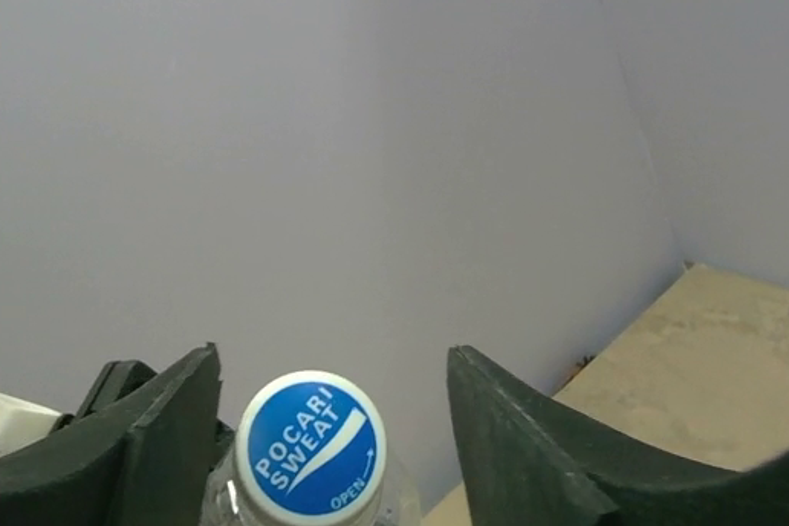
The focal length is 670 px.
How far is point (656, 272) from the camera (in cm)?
89.2
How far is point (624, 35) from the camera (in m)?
0.782
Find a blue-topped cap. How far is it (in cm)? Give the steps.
Pixel: (311, 433)
Endpoints: (237, 433), (384, 470)
Apparent span = √((384 − 237)² + (470 − 433)²) = 152 px
Physical span ≈ 3.1 cm
Depth = focal length × physical span / apparent span = 670 × 3.1 / 152 = 13.7 cm
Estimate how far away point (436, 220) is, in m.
0.738
